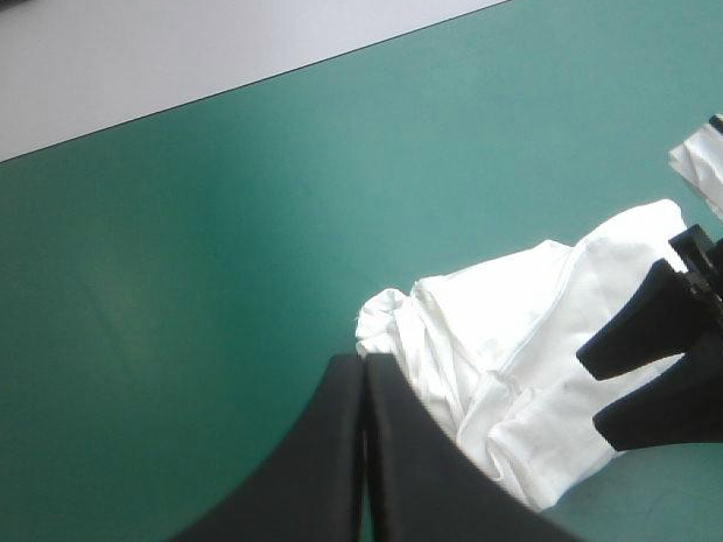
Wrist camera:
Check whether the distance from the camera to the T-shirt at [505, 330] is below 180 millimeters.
Nope
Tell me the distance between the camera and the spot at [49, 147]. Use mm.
533
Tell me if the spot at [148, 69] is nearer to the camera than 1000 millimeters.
Yep
